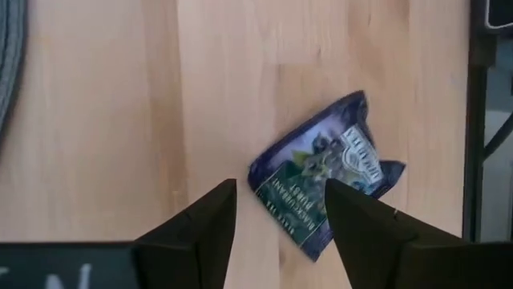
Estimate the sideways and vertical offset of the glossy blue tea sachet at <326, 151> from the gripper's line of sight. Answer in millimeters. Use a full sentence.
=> Getting the TCP in line with the glossy blue tea sachet at <326, 151> takes 25 mm to the right and 7 mm up.
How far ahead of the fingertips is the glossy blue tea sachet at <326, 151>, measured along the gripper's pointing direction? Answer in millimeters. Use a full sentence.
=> In the pointing direction, the distance still to close between the jaws and the glossy blue tea sachet at <326, 151> is 30 mm.
